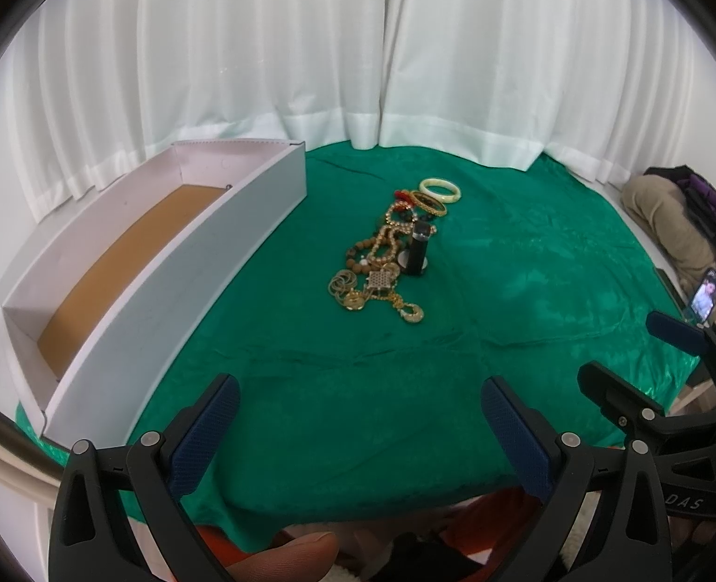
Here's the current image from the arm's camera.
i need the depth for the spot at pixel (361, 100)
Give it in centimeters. about 53.9 centimeters
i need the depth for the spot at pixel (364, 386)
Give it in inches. about 9.4 inches
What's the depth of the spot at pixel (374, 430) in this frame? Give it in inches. about 8.4 inches
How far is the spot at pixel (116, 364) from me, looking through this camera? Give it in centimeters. about 17.2 centimeters
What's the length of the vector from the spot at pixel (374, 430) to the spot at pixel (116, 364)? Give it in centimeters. about 22.7 centimeters
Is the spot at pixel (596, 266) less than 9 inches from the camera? no
